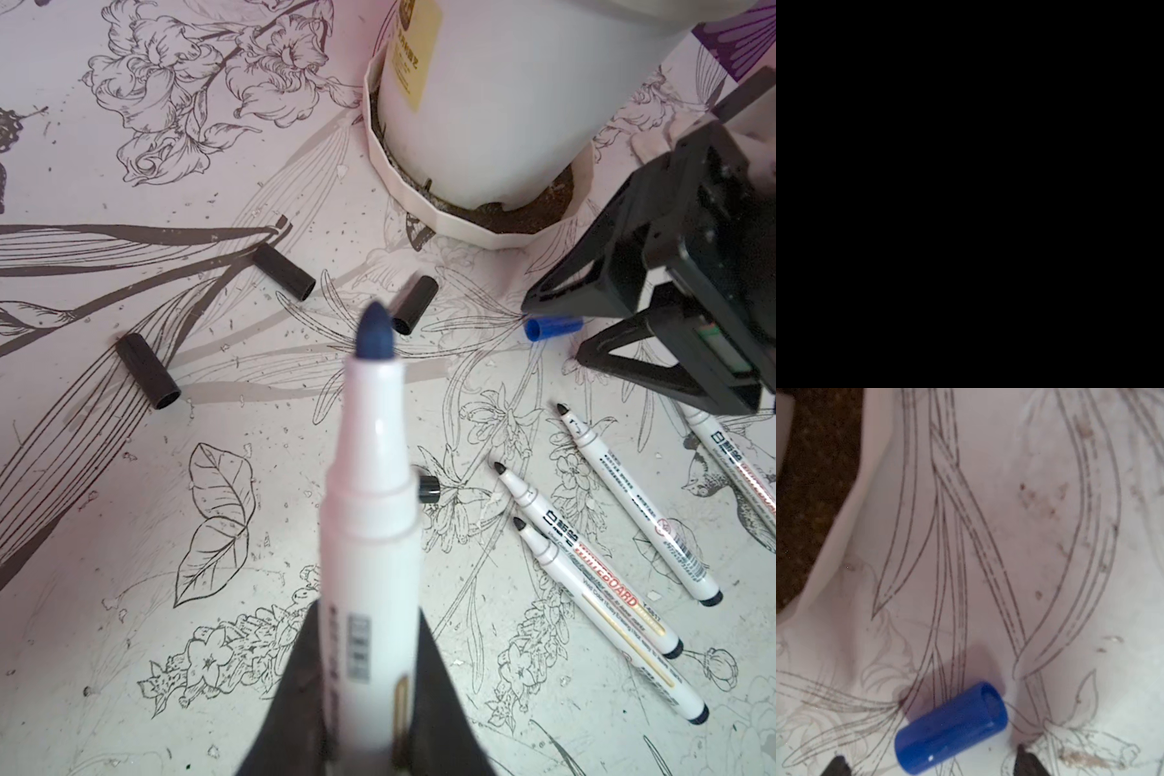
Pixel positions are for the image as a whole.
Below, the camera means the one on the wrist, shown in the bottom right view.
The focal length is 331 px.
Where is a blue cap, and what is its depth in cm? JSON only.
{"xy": [951, 727], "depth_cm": 9.5}
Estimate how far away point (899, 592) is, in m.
0.094
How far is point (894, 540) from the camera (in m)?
0.089
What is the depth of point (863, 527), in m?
0.091
